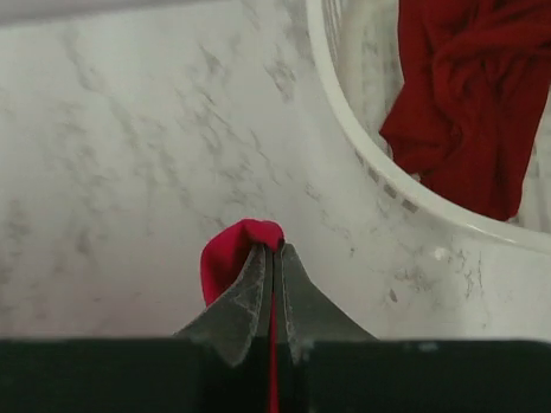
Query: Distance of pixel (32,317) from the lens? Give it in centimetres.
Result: 47.2 centimetres
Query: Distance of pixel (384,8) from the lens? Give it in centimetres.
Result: 47.6 centimetres
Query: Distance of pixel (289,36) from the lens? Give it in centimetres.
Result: 50.1 centimetres
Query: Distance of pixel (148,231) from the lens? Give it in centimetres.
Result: 47.5 centimetres
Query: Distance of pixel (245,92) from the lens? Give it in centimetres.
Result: 49.3 centimetres
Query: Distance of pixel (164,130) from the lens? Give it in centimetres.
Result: 49.6 centimetres
